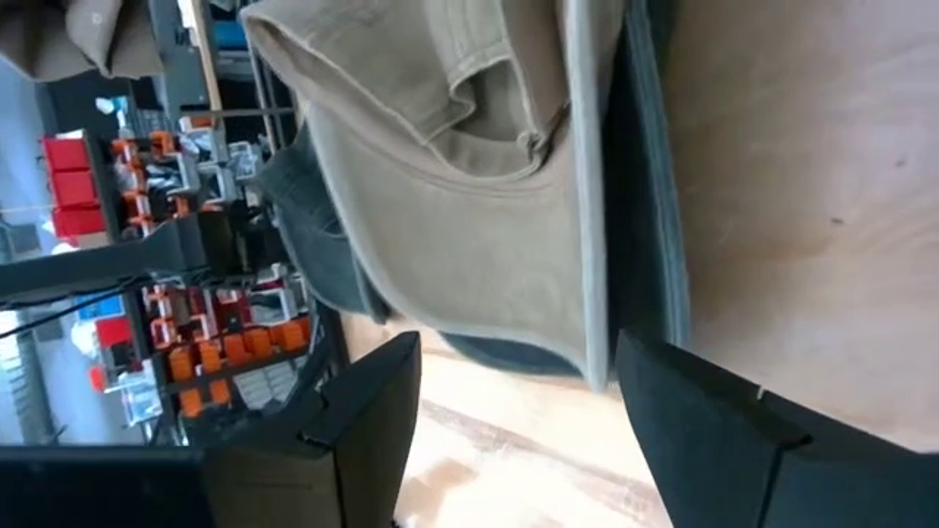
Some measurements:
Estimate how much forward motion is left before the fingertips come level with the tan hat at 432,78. 12.4 cm
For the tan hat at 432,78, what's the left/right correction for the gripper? 2.8 cm left
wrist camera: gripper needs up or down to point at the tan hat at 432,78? up
